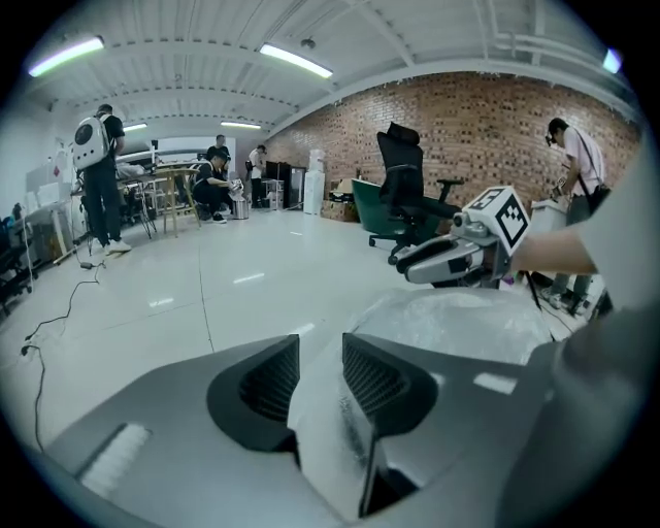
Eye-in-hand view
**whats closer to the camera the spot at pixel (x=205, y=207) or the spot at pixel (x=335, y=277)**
the spot at pixel (x=335, y=277)

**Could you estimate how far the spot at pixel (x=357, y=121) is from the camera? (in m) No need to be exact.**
2.2 metres

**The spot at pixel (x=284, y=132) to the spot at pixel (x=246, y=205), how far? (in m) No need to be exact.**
3.3 metres

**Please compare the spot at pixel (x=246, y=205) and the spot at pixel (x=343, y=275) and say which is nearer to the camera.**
the spot at pixel (x=343, y=275)

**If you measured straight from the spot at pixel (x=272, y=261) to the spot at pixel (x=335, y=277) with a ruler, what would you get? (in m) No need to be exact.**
0.4 metres

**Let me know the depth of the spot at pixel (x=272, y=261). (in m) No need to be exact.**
0.9 metres

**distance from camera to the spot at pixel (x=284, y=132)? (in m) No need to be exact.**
3.7 metres

